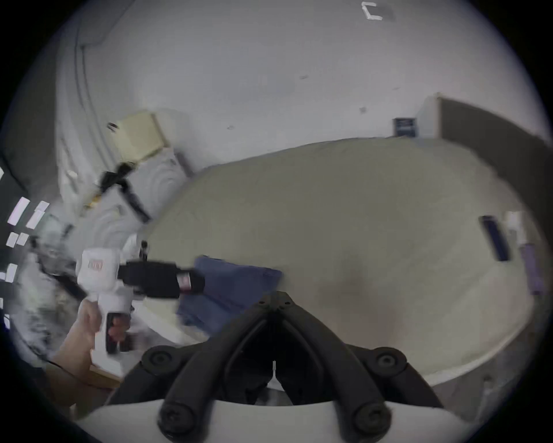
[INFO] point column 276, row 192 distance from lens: 23.6 inches
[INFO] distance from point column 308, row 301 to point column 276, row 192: 16.4 inches
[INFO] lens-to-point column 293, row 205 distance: 19.9 inches
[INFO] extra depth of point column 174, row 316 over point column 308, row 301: 2.0 inches
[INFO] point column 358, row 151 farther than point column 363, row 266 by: 17.0 inches
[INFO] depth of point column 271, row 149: 46.3 inches
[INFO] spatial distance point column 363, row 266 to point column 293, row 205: 11.3 inches
